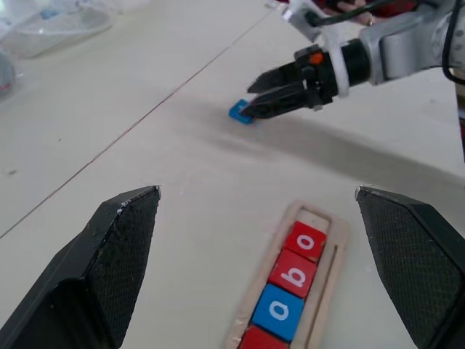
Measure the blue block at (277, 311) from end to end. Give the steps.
Real size: about 3.2 cm
Opposite edges: (258, 302), (298, 322)
Size in pixels = sqrt((298 - 258)^2 + (322 - 302)^2) = 45 px
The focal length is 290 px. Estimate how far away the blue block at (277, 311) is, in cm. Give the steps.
Depth = focal length * real size / size in pixels = 290 * 3.2 / 45 = 20.6 cm
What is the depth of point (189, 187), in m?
0.283
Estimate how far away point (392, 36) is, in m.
0.261
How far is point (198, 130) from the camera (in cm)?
33.7
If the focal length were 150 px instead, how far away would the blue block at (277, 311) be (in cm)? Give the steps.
Depth = focal length * real size / size in pixels = 150 * 3.2 / 45 = 10.7 cm
